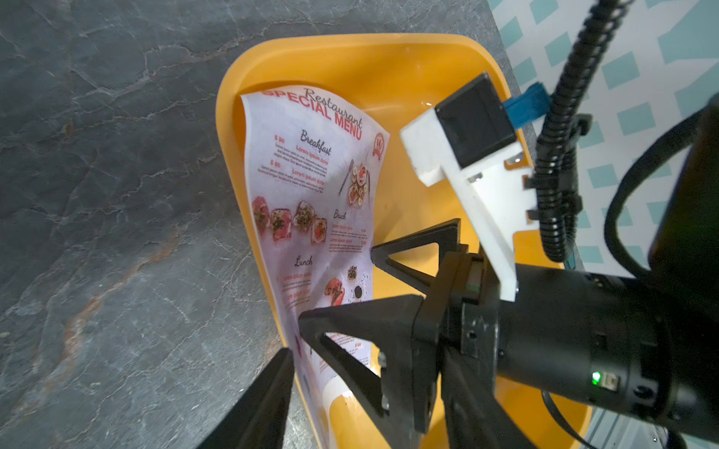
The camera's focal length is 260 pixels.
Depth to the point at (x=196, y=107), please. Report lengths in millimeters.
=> It's roughly 189 mm from the lens.
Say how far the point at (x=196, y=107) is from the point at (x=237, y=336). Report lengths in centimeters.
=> Estimated: 16.0 cm.
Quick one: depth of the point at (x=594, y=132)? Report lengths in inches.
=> The depth is 13.9 in.
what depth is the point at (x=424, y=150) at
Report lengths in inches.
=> Maybe 4.8 in.
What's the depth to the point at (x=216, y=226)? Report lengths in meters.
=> 0.188 m or so.
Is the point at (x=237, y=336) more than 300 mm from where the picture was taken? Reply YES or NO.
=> NO
